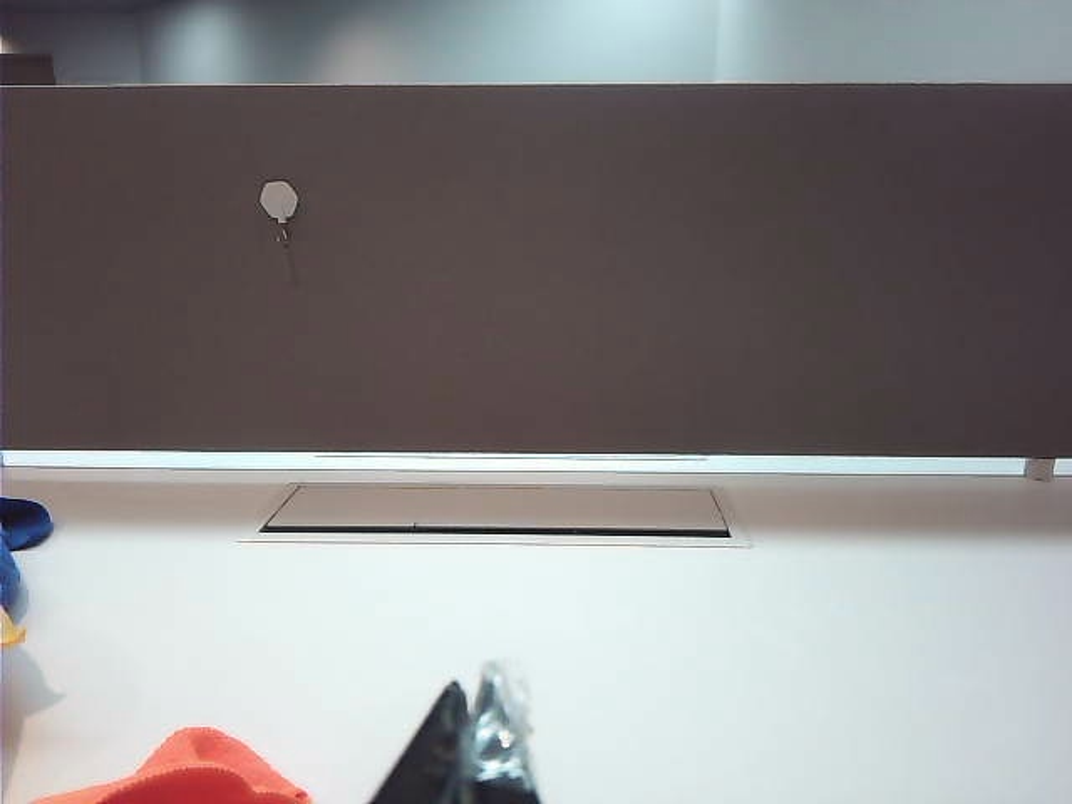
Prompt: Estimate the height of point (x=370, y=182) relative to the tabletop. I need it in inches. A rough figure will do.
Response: 10 inches

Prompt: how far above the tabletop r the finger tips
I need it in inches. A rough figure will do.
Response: 8 inches

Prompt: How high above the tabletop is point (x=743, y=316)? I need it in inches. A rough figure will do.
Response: 6 inches

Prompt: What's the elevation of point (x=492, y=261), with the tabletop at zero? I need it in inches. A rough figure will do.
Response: 8 inches

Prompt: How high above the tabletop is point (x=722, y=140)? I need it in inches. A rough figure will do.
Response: 12 inches

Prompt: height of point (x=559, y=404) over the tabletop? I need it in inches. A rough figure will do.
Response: 3 inches

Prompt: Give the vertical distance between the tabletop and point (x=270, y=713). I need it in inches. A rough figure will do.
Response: 0 inches

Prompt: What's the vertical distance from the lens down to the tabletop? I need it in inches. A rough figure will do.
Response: 11 inches

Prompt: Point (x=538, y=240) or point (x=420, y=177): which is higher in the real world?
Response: point (x=420, y=177)

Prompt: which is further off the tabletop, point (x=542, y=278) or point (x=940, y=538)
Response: point (x=542, y=278)

